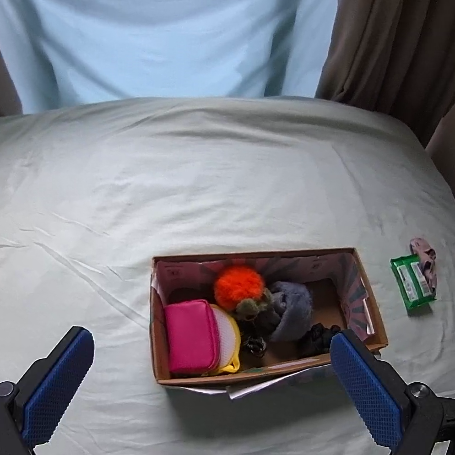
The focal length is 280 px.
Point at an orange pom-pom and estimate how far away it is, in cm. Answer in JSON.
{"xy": [239, 282], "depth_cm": 37.4}
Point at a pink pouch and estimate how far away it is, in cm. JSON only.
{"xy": [193, 338], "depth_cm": 34.5}
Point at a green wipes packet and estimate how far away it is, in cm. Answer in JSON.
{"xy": [417, 293], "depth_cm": 43.4}
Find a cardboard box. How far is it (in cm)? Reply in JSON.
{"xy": [333, 274], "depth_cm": 43.8}
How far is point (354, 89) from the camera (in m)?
0.699
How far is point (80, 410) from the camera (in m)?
0.324
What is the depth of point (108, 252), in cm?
45.7
